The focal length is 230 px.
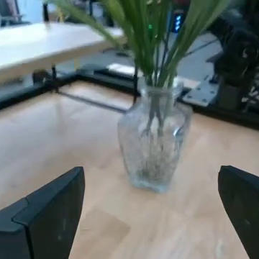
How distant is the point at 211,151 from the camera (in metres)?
0.34

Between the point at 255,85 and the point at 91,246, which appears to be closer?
the point at 91,246

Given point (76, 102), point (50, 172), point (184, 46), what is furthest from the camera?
point (76, 102)

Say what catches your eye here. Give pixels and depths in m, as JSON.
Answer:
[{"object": "vase", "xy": [152, 144], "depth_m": 0.230}]

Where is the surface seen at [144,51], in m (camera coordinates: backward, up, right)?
(-0.182, 0.061, 0.011)

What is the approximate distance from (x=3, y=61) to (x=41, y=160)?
0.506ft

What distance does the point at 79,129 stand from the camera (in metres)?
0.38

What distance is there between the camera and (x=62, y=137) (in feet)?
1.20

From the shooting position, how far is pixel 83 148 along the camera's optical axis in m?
0.34

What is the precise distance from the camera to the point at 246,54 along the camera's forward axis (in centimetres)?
35.7

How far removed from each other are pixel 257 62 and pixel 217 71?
6.2 centimetres

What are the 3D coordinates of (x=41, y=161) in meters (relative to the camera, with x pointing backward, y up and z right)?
(-0.315, -0.043, -0.119)

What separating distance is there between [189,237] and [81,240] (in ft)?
0.34

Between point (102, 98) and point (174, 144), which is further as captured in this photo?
point (102, 98)

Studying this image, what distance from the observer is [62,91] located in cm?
51.7

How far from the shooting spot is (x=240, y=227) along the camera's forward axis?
0.288 ft

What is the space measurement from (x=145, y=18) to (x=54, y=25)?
0.965 feet

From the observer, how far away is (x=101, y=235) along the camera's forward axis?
22.1 centimetres
